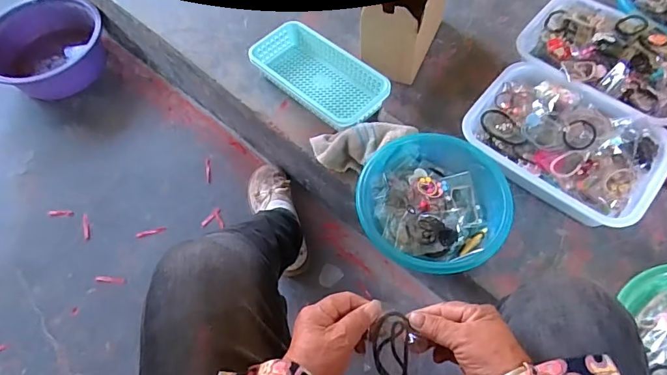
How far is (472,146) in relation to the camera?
69.3 cm

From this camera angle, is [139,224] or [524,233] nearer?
[524,233]

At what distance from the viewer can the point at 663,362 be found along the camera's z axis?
0.555 m

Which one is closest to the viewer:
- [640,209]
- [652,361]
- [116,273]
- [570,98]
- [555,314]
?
[555,314]

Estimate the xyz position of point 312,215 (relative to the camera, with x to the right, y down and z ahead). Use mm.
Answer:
(-44, 59, 914)

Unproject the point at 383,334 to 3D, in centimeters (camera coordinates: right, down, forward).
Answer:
(4.9, 14.3, 42.8)

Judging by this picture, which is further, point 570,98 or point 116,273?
point 116,273

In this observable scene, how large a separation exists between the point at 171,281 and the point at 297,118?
473 millimetres

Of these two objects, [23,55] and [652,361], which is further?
[23,55]

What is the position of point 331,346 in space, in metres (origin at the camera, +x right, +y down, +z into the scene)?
(-0.001, 0.138, 0.384)

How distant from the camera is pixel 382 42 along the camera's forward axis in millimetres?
797

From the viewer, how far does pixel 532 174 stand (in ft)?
2.245

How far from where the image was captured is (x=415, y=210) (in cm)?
68.4

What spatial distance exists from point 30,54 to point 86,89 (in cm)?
22.0

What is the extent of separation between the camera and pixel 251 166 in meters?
0.980

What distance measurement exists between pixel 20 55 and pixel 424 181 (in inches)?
41.94

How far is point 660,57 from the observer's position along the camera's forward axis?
756 millimetres

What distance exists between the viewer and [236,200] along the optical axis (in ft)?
3.119

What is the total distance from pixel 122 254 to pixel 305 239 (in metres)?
0.372

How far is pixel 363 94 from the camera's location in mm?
798

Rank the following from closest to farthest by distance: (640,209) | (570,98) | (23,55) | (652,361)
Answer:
(652,361) → (640,209) → (570,98) → (23,55)

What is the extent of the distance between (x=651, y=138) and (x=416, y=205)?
0.385 metres

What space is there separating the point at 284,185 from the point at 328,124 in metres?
0.169
